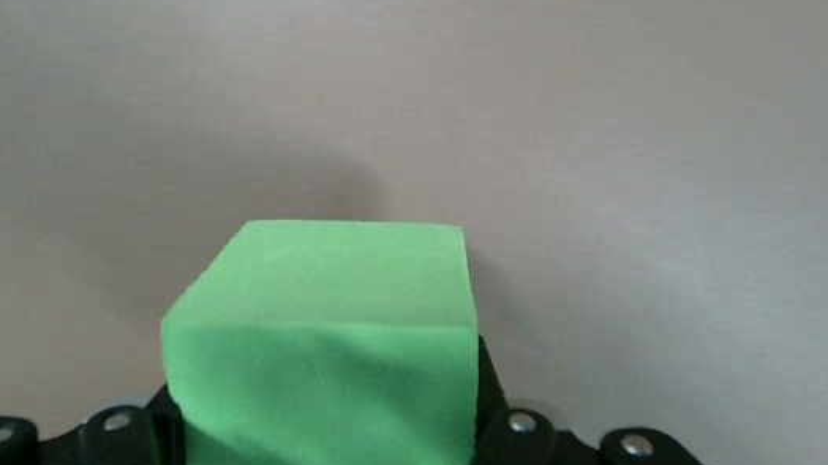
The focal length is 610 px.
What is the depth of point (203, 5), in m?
0.205
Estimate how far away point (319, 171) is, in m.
0.209
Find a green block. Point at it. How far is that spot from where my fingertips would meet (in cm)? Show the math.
Where the fingertips would meet: at (344, 382), depth ≈ 16.4 cm
Green block: at (319, 348), depth ≈ 11.4 cm
Forward = object depth - fingertip depth = 11.4 - 16.4 = -5.0 cm
Right of the fingertips ≈ -0.1 cm
Down from the fingertips ≈ -2.6 cm
Total distance = √(forward² + right² + down²) = √((-5.0)² + (-0.1)² + (-2.6)²) = 5.6 cm
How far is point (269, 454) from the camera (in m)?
0.117
